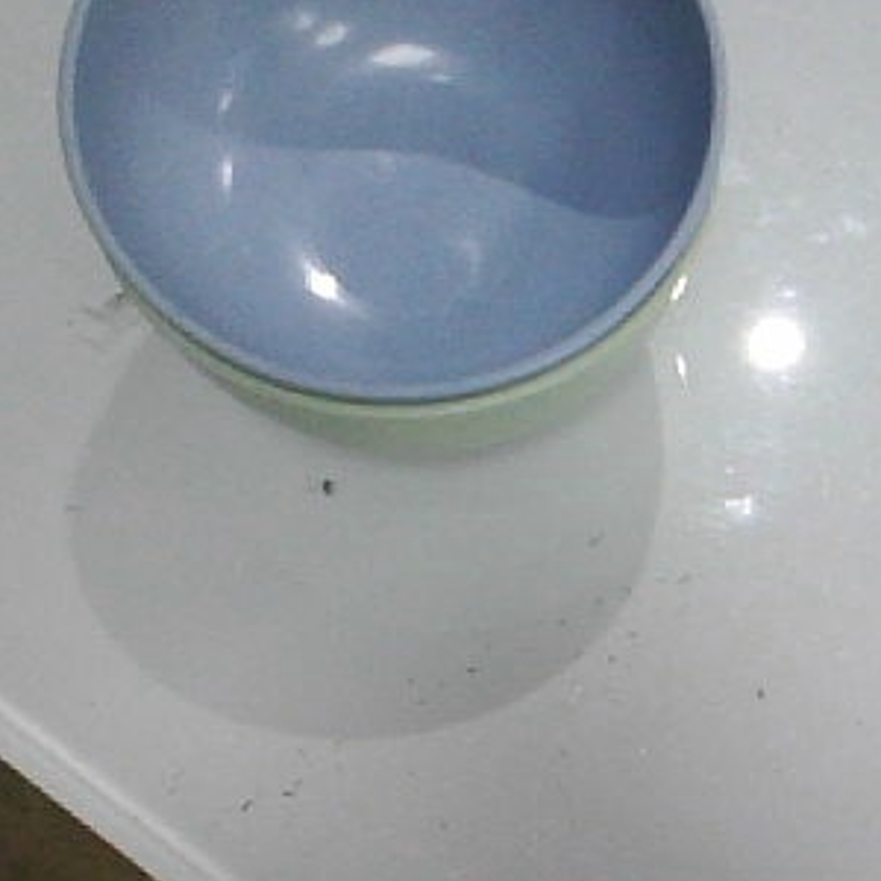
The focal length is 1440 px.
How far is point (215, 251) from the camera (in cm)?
33.5
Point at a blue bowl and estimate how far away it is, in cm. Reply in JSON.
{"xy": [389, 177], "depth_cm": 36.1}
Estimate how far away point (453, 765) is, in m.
0.32
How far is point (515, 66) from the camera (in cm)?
34.9
